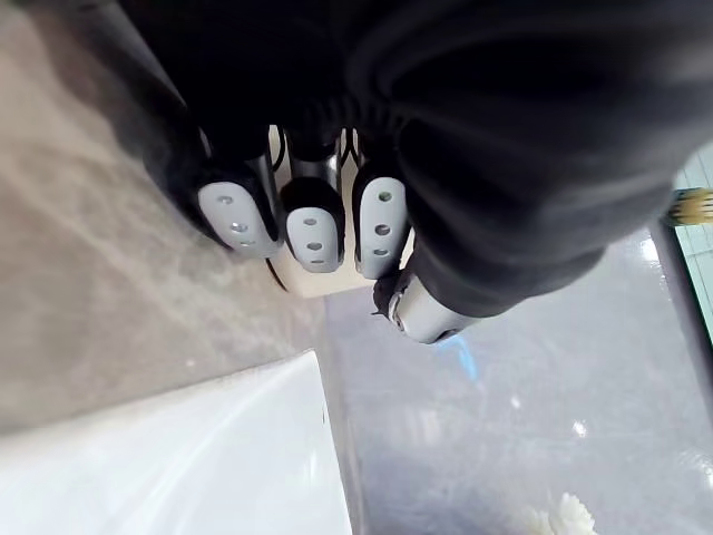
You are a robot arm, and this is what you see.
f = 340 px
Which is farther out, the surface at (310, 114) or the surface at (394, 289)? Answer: surface at (394, 289)
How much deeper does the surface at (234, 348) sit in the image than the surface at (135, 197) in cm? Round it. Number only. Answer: 3
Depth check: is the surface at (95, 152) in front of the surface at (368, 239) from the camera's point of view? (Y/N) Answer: Y
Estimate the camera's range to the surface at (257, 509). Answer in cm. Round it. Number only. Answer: 10
